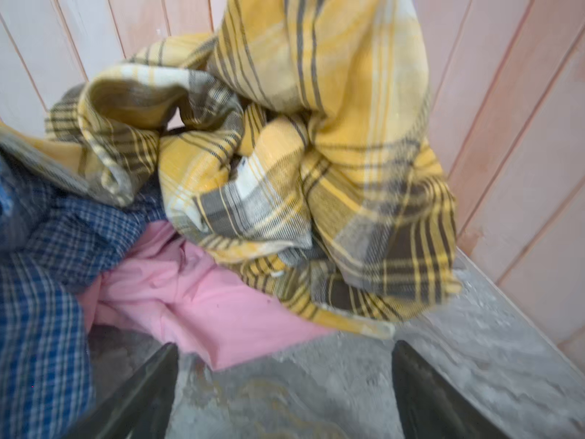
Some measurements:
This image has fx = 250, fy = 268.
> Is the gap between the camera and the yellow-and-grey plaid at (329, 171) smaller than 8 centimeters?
no
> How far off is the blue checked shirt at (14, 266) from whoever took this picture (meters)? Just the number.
0.114
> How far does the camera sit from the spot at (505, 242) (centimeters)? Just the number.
28.9
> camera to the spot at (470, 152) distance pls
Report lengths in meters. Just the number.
0.318
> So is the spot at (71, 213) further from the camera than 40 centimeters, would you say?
no
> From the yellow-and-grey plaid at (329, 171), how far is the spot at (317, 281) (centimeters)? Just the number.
8.3
